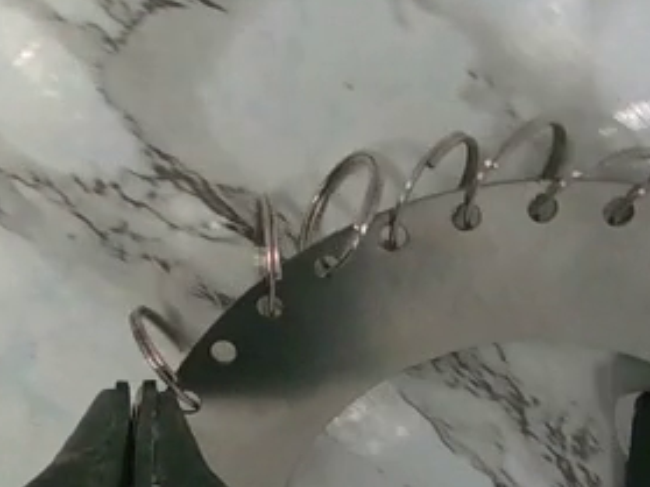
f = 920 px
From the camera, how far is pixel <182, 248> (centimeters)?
17.1

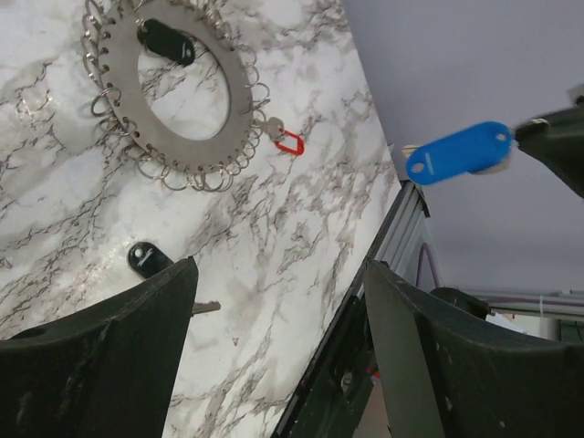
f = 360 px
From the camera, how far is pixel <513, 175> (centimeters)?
57.9

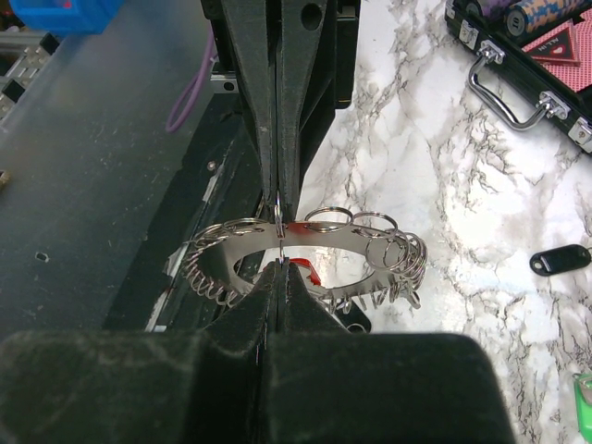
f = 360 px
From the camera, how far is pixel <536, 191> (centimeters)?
35.3

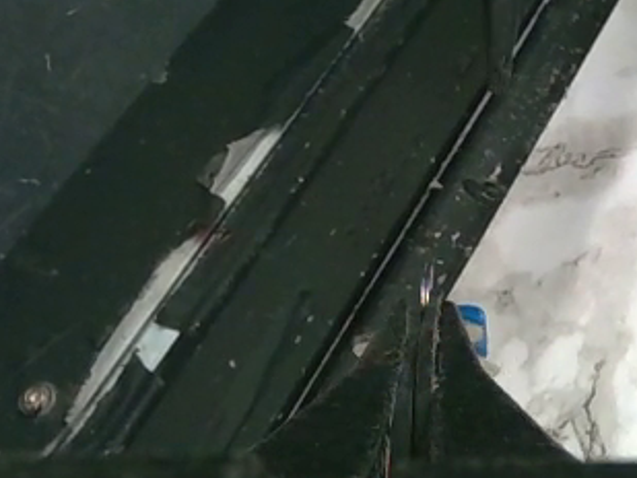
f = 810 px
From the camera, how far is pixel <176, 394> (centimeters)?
29.7

